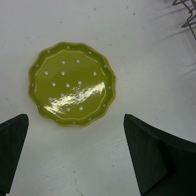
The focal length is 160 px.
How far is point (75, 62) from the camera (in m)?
0.37
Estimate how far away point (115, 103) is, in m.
0.39
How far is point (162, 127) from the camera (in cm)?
39.3
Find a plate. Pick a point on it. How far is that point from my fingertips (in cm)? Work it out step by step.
Where the fingertips would meet: at (75, 117), depth ≈ 14.9 cm
Plate: at (71, 84), depth ≈ 36.3 cm
Ahead = object depth − fingertip depth = 36.3 − 14.9 = 21.4 cm
Right of the fingertips ≈ -1.6 cm
Down from the fingertips ≈ -5.3 cm
Distance = √(ahead² + right² + down²) = √(21.4² + (-1.6)² + (-5.3)²) = 22.1 cm
